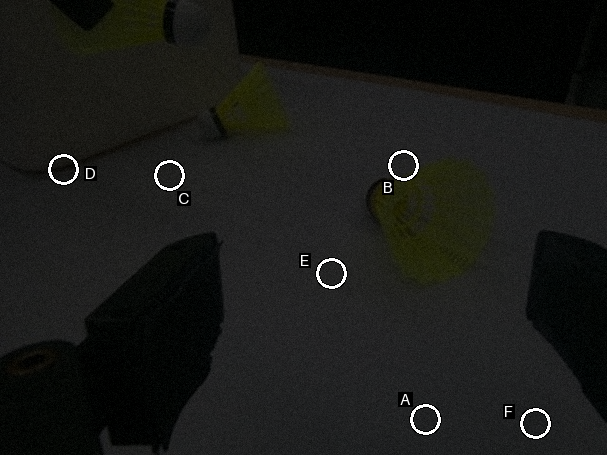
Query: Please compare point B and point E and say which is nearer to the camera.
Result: Point E
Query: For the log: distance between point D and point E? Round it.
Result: 0.27 m
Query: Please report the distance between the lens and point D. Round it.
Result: 0.36 m
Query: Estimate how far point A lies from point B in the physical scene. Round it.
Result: 0.21 m
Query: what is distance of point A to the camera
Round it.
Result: 0.15 m
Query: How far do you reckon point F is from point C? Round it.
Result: 0.30 m
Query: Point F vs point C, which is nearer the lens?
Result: Point F
